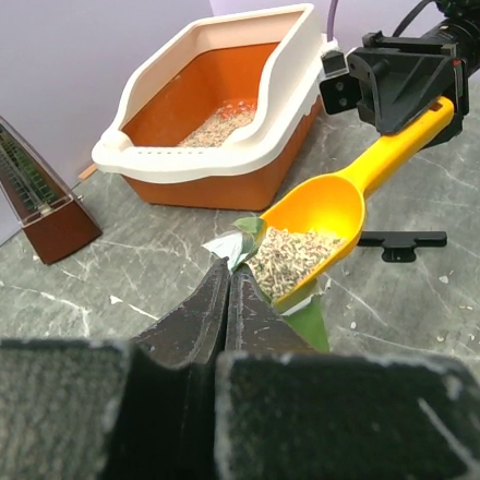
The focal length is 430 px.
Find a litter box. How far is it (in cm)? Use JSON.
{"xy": [220, 175], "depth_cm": 50.7}
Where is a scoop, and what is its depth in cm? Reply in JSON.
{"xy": [326, 204], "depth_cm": 30.4}
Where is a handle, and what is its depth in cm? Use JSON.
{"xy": [395, 150], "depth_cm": 30.7}
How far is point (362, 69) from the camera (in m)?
0.367
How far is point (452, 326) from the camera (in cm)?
39.6
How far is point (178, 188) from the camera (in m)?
0.604
